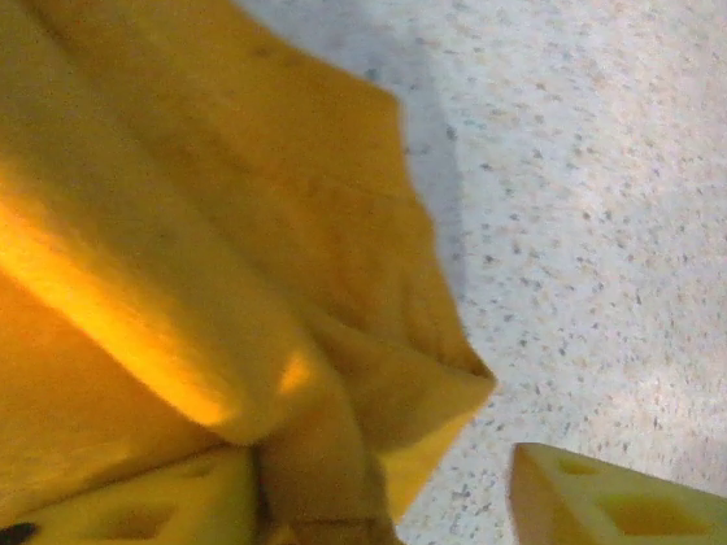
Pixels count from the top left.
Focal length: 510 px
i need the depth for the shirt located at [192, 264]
7.9 centimetres
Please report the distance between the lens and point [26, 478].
6.9 centimetres
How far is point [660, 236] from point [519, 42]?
11.1 centimetres
